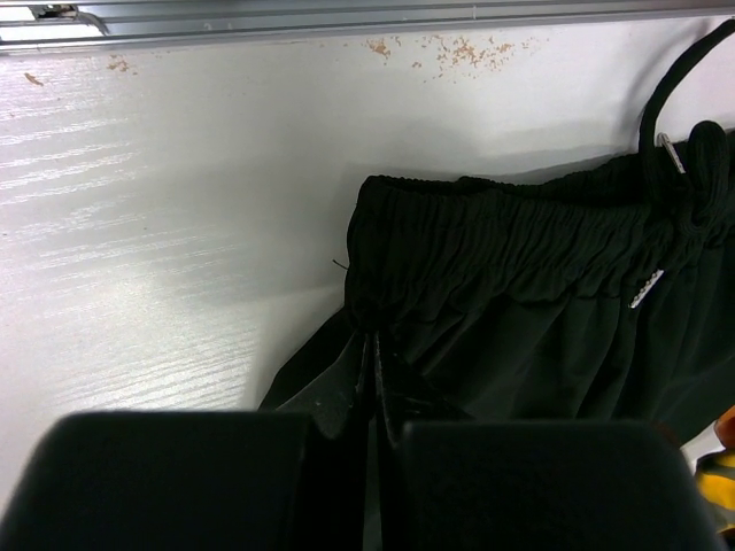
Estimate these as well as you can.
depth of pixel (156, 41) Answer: Approximately 4.3 inches.
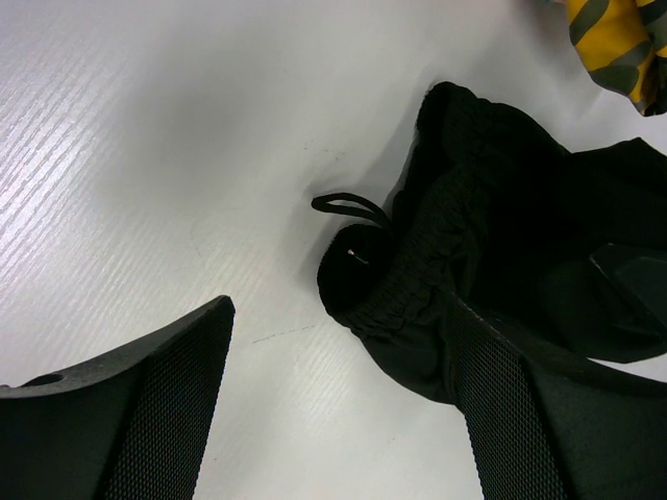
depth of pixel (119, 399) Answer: Approximately 2.9 inches.
